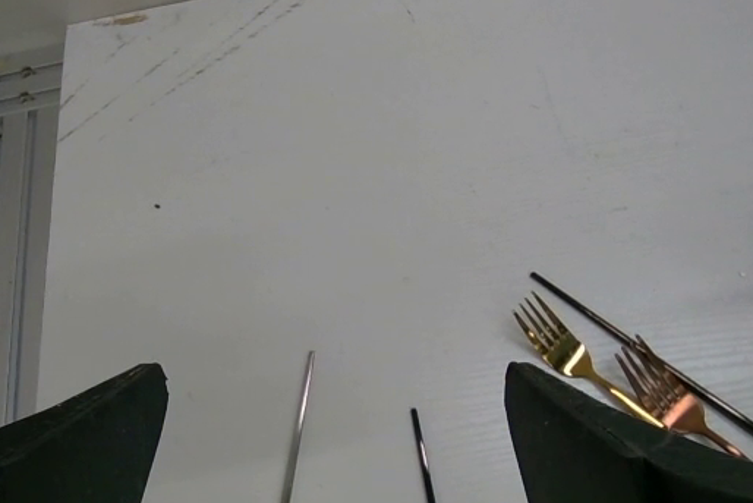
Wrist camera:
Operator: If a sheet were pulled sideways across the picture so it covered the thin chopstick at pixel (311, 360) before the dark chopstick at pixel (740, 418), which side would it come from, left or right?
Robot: left
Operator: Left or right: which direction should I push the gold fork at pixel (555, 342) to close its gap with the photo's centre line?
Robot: left
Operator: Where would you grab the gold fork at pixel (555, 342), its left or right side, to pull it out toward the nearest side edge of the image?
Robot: right
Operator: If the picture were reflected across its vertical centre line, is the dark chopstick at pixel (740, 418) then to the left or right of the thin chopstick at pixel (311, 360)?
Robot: left
